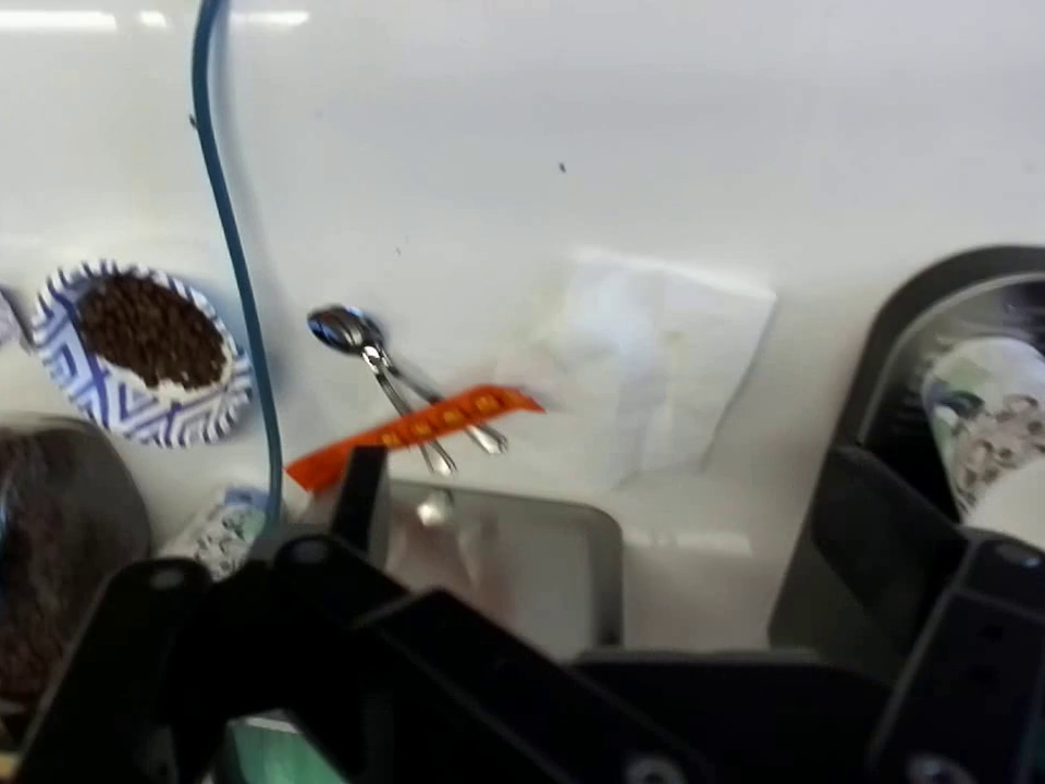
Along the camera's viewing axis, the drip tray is 418 millimetres out.
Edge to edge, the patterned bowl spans 153 millimetres.
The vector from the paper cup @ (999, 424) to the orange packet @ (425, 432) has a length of 331 millimetres.
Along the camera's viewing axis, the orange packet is 557 millimetres out.
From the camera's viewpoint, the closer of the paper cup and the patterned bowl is the paper cup.
